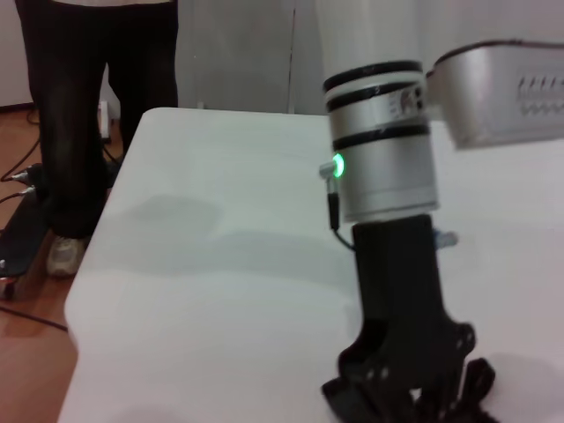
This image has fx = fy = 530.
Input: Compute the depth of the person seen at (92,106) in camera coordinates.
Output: 127.5 centimeters
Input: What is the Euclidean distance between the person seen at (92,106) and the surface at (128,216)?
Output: 86.7 centimeters
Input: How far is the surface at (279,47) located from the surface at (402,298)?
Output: 155.4 centimeters
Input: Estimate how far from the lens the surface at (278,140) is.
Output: 65.3 centimeters
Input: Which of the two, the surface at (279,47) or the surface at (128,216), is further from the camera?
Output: The surface at (279,47)
